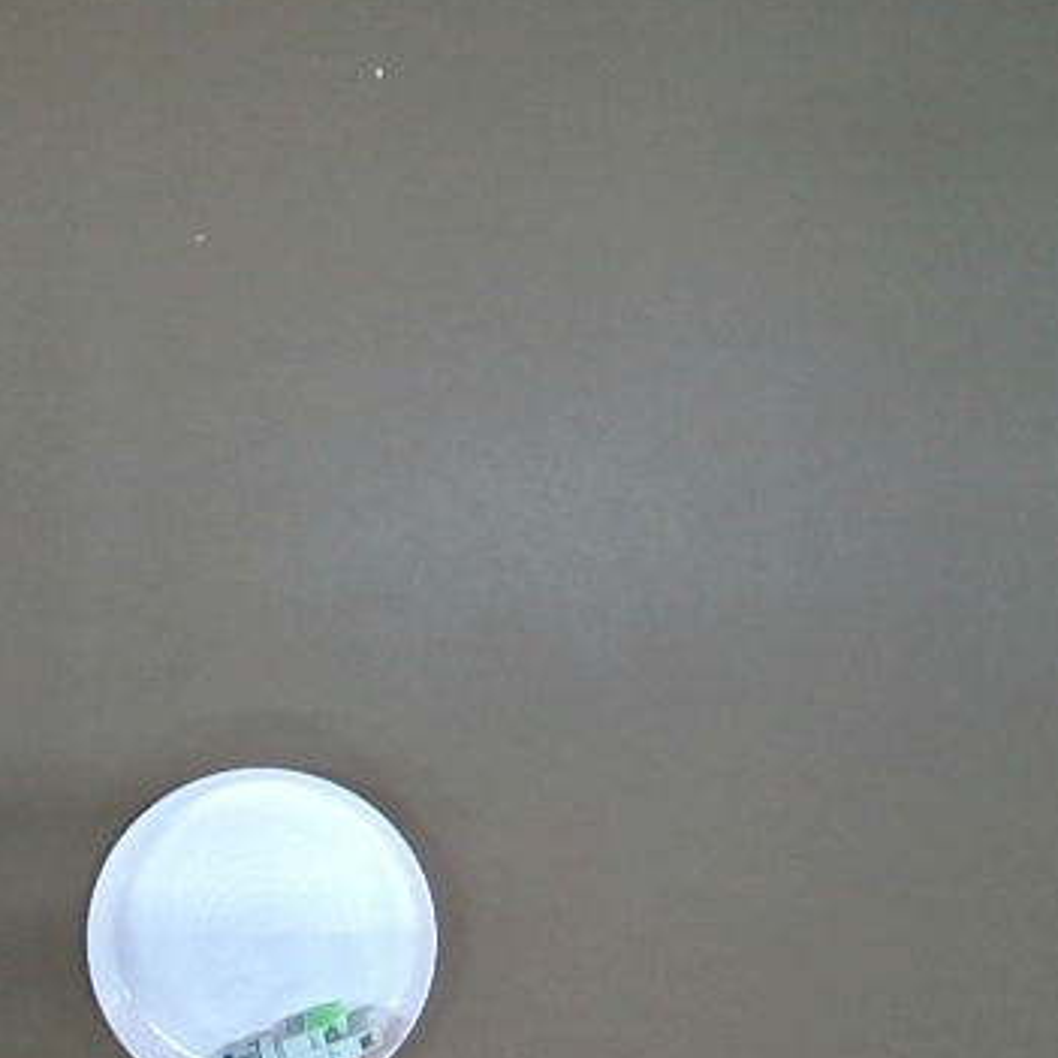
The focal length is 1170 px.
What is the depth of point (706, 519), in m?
0.629
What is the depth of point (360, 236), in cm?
61.4
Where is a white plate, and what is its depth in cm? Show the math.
Position in the image: (263, 899)
Opposite edges: (88, 940), (435, 940)
Apparent size = 435 - 88 = 347 px
Real size: about 18.3 cm
Distance from the camera = focal length * real size / apparent size = 1170 * 18.3 / 347 = 61.7 cm
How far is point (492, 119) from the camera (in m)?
0.613
